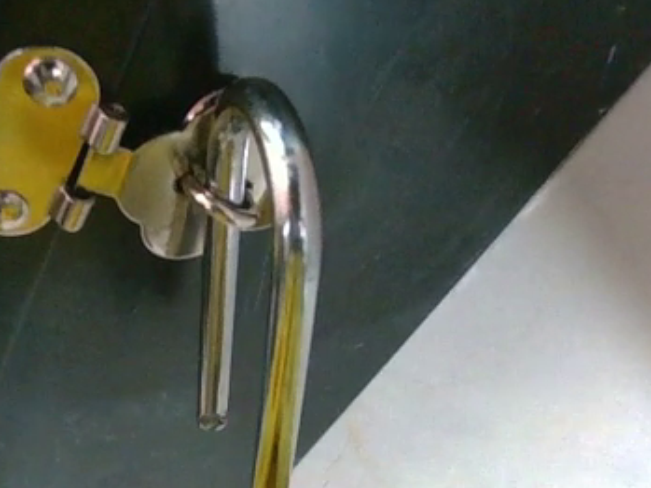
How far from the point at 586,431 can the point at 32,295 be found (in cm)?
7.7

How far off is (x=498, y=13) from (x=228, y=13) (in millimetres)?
33

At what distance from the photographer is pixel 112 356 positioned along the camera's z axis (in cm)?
9.6

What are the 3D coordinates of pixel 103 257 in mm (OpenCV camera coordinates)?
(-26, 2, 83)

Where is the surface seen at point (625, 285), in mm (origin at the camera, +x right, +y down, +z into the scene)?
(41, 6, 104)

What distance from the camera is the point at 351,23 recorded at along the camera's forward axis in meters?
0.078

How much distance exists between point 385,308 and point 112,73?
68mm

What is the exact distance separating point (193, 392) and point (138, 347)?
0.017 m

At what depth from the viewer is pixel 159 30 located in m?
0.067

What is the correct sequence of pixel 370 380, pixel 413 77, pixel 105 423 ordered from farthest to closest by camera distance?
pixel 370 380 > pixel 105 423 > pixel 413 77

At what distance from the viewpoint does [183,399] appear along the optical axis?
111 mm

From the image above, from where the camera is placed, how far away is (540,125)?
10.4 centimetres

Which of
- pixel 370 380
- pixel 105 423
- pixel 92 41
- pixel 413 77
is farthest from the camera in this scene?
pixel 370 380

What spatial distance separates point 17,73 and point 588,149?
81 millimetres

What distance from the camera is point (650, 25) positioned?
99mm

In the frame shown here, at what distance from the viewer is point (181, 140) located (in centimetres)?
7.3

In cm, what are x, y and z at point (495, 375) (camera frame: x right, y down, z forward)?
(2.7, 2.1, 11.8)

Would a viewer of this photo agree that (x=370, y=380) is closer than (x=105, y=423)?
No

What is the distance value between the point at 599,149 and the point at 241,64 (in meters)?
0.060

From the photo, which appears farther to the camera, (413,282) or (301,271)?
(413,282)

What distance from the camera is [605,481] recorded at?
0.333 feet

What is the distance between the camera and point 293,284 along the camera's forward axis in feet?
0.218

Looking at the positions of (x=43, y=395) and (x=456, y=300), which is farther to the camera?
(x=456, y=300)
